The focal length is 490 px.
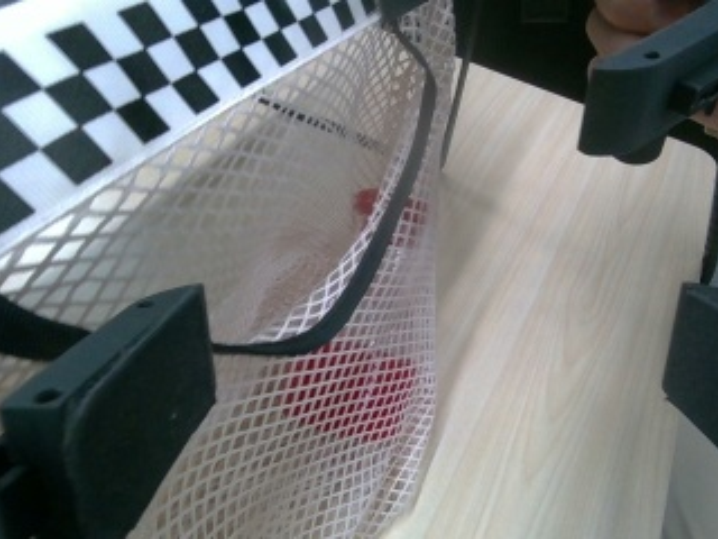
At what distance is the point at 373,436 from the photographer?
0.758 feet

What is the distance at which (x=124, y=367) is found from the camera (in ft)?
0.217

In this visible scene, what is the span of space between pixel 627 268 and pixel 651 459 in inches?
5.96

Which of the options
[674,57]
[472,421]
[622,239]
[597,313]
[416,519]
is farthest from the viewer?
[622,239]

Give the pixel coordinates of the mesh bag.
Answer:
[254, 257]

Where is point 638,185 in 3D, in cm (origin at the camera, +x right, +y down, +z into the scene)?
(25.9, -7.8, 43.5)

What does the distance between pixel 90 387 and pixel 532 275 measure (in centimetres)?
33.6

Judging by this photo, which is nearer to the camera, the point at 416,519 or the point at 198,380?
the point at 198,380

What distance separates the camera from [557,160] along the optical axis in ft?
1.475

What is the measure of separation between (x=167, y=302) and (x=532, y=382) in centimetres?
26.5

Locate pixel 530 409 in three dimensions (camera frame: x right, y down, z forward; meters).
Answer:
(0.103, 0.084, 0.285)

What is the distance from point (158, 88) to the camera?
0.108 m

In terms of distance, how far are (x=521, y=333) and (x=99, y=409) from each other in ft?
0.971

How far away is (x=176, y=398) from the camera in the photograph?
80mm

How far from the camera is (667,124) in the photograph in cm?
10.9

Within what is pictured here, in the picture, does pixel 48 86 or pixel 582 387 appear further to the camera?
pixel 582 387

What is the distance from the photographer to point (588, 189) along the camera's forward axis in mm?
425

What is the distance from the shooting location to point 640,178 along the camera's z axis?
1.448ft
